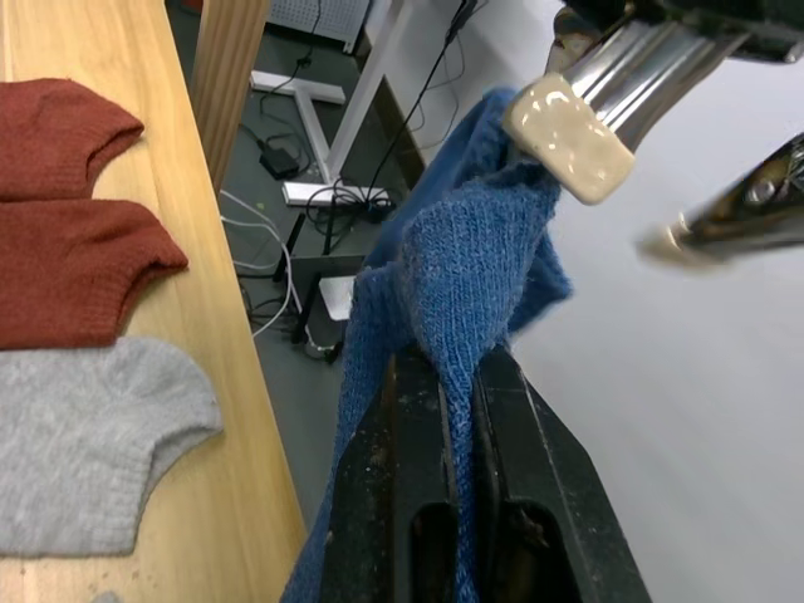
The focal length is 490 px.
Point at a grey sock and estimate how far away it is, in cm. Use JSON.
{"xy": [96, 421], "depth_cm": 20.8}
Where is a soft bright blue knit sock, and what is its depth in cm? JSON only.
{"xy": [467, 269], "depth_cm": 8.4}
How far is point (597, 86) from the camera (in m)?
0.09
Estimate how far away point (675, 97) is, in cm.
9.5
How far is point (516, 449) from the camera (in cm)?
6.5
